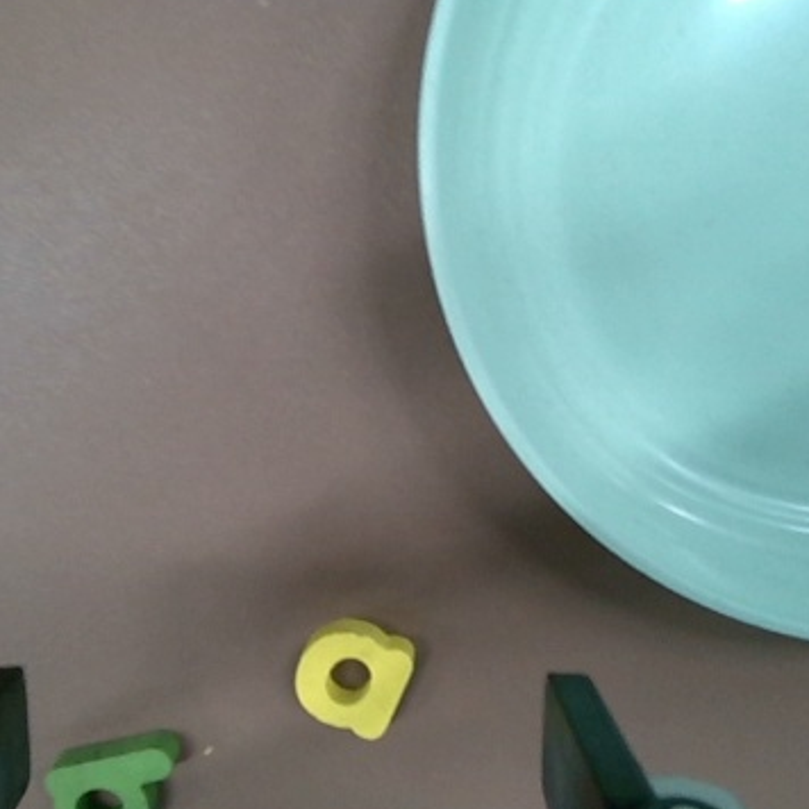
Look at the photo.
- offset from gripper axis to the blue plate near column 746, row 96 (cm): 9 to the right, then 11 up
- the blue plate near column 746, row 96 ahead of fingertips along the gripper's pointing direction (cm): 3
